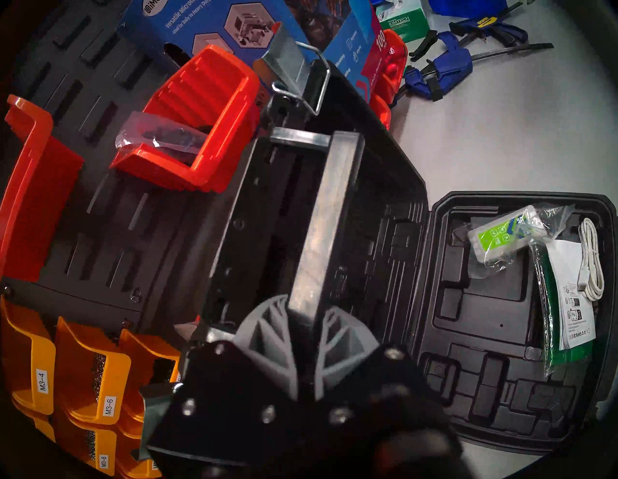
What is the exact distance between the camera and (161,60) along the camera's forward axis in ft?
0.737

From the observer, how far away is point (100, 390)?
0.181m

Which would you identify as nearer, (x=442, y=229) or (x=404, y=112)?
(x=442, y=229)

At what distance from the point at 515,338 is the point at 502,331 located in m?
0.015

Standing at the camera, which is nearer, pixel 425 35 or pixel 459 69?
pixel 459 69

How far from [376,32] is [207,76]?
0.722 feet

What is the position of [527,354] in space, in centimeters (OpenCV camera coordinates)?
(22.0, 11.4, 18.9)

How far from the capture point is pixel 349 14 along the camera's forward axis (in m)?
0.200

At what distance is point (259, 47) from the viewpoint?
0.176 metres

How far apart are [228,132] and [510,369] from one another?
339 millimetres

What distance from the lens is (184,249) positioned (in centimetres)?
30.6

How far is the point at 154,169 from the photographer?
0.164 meters

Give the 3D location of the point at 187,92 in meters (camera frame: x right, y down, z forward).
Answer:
(-0.119, -0.146, 0.208)

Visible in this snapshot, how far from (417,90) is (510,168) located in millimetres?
229

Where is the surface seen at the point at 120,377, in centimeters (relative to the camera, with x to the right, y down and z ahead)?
(-18.9, 13.8, 19.5)

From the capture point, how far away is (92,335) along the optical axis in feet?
0.664

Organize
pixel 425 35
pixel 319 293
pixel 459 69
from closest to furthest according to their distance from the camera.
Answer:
pixel 319 293
pixel 459 69
pixel 425 35

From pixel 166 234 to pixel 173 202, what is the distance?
1.66 inches

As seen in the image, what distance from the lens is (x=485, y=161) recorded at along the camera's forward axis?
306 mm

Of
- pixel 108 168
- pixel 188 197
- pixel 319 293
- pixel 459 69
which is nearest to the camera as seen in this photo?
pixel 319 293

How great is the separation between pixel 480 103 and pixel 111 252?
578 mm

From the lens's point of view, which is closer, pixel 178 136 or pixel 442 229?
pixel 178 136

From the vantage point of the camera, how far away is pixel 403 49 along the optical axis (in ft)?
0.953
